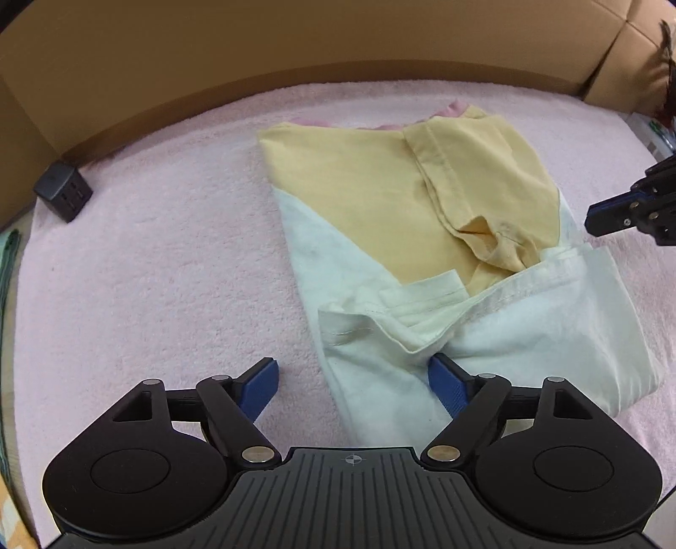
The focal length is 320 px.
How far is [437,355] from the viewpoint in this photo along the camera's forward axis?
14.4cm

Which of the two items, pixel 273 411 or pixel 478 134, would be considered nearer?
pixel 273 411

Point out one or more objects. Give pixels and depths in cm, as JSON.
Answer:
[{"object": "part-folded shirt", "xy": [402, 237], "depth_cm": 19.0}, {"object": "pink towel", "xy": [140, 262], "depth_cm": 18.9}]

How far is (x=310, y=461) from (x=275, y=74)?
0.992 ft

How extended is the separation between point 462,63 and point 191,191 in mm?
299

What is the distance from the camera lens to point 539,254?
17.4cm

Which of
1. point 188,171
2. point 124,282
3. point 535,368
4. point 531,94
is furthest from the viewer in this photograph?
point 531,94

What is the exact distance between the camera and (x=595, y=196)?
0.225m

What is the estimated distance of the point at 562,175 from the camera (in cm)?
23.1

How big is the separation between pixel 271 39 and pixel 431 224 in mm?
207

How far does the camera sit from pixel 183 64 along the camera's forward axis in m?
0.190

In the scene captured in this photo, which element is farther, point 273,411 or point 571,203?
point 571,203

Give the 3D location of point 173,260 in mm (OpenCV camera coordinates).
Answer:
(-120, -19, 189)

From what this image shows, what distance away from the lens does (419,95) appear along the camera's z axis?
265 millimetres

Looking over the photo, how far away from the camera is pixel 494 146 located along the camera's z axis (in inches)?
8.15

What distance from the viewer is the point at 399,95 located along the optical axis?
0.263m

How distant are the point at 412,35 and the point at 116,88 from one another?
27.5 centimetres

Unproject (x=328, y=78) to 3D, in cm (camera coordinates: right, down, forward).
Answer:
(-2.1, -20.6, 26.0)
